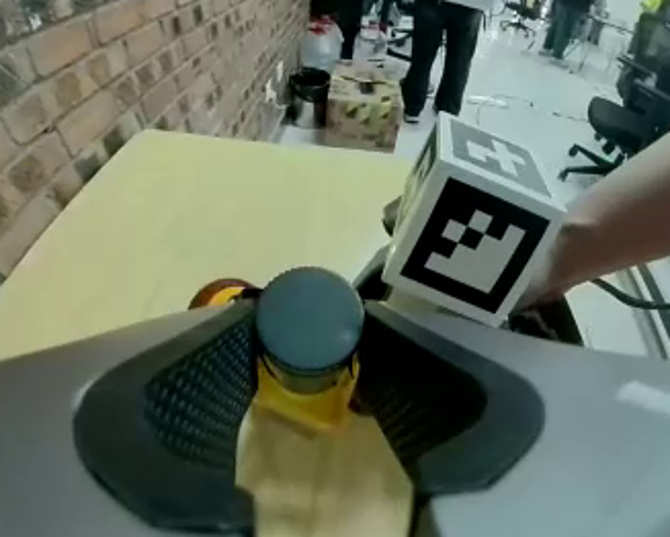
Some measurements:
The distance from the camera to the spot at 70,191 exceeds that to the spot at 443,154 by 9.0 inches.
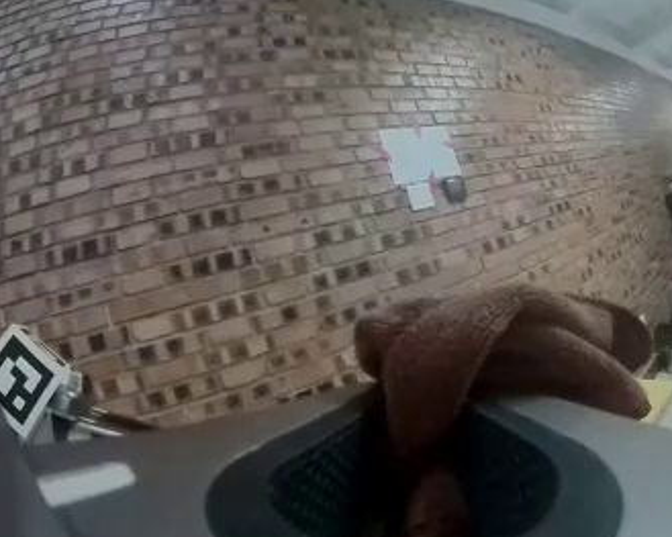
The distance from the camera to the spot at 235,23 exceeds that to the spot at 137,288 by 4.9 inches.
